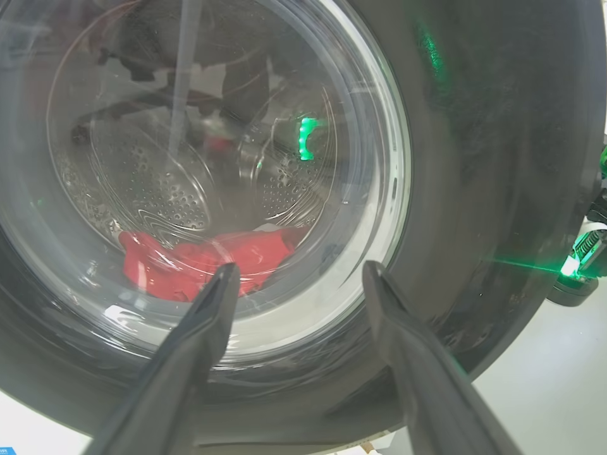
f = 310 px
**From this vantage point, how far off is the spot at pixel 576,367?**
77.6 cm.

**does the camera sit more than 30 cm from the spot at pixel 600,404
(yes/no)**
Yes.

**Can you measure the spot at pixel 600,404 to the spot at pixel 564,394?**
8.4 cm.

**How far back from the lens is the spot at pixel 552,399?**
67.1 cm.

